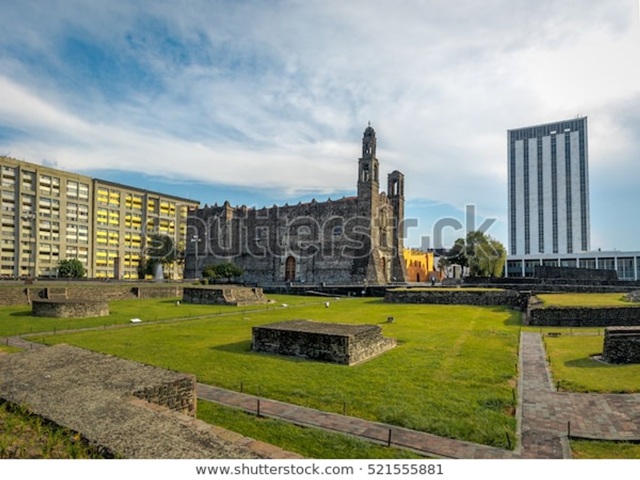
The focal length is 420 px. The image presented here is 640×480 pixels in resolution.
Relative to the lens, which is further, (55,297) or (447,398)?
(55,297)

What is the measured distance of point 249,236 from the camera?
2293 inches

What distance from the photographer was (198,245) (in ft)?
208

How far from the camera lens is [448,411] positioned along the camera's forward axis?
7.37 meters

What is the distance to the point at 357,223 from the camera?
1902 inches

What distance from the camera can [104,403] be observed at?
5605 mm

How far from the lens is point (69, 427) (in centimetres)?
476

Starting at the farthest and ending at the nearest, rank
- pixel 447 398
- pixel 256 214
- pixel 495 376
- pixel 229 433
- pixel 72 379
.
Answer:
pixel 256 214 → pixel 495 376 → pixel 447 398 → pixel 72 379 → pixel 229 433

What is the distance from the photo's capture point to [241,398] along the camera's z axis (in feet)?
26.7

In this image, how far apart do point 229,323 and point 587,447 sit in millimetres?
15211

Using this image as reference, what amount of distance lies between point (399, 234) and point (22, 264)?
55.1 metres

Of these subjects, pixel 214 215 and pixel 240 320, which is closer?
pixel 240 320

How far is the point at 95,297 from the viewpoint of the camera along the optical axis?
2847 centimetres

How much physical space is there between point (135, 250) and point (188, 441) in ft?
269

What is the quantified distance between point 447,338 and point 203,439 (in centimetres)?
1169

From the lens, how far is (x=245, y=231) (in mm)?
58750

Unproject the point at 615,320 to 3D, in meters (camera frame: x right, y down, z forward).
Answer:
(12.35, 3.38, 17.73)

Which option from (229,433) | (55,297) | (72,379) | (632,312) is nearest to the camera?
(229,433)

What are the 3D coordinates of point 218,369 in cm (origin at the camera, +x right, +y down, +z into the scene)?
(-246, 315, 1030)

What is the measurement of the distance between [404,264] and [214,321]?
36.4m

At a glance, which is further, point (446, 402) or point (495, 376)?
point (495, 376)

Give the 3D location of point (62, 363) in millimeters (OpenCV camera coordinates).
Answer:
(-4714, 2259, 7762)

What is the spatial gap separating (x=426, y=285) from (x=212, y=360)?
120ft
